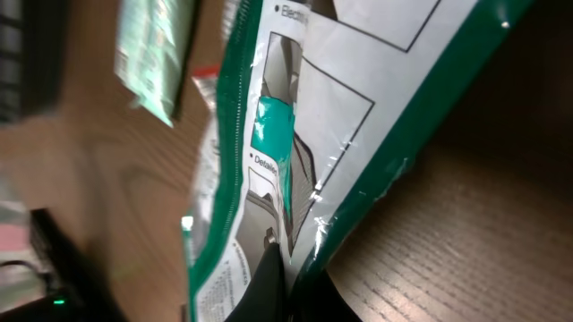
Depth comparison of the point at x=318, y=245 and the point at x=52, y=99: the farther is the point at x=52, y=99.
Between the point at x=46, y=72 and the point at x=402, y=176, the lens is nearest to the point at x=402, y=176.
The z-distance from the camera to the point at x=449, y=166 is 4.7 in.
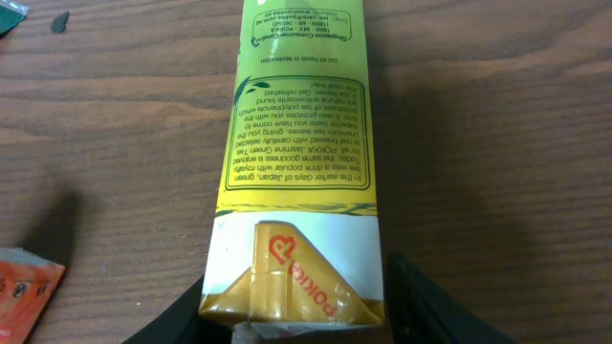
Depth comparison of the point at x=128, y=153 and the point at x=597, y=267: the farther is the point at x=128, y=153.
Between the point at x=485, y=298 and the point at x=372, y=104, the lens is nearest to the point at x=485, y=298.
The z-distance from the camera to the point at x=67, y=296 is 4.7 in.
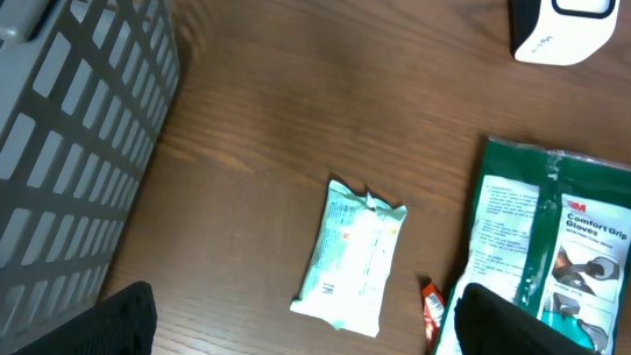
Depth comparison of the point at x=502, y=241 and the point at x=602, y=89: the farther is the point at x=602, y=89.
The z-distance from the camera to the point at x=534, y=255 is 14.3 in.
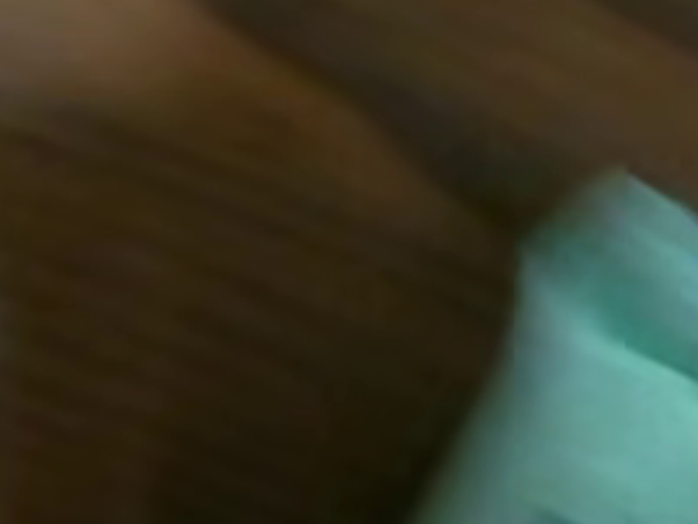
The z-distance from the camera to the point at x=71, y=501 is 3.7 in.
